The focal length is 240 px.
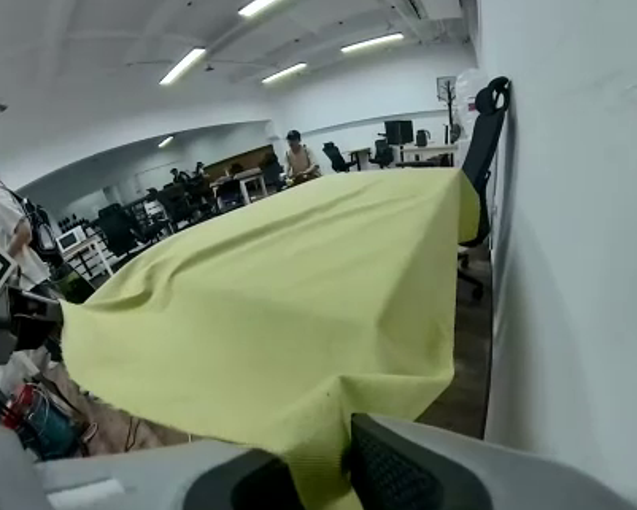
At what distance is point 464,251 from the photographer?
1.614 metres

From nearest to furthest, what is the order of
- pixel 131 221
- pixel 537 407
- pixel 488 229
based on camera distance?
pixel 537 407, pixel 488 229, pixel 131 221

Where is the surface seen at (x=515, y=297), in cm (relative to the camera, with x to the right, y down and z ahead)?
(65.3, 12.1, 63.0)

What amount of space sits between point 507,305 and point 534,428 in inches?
23.42

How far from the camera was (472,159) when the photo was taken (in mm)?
1093

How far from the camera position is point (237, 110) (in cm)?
595.4

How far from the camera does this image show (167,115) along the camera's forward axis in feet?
14.787

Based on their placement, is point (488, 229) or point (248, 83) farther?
point (248, 83)

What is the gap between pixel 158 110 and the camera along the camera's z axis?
14.139 feet

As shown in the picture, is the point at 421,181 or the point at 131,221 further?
the point at 131,221

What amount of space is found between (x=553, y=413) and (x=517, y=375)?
274 mm

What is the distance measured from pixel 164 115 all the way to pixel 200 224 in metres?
5.641

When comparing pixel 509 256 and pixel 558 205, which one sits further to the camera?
pixel 509 256

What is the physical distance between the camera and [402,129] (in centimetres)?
456.0

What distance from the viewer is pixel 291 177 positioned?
10.943ft

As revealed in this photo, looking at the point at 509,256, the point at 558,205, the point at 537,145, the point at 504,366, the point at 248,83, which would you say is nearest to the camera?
the point at 558,205

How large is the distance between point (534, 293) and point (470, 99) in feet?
5.598

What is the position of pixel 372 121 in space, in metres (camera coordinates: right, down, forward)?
(1.294, -3.431, 5.728)

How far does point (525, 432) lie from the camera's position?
0.903ft

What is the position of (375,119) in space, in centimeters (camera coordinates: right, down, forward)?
(136.2, -344.9, 566.6)

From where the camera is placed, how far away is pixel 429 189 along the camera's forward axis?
537 millimetres

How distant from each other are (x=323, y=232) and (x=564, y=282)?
43.8 cm

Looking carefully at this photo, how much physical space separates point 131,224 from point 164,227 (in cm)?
61.7
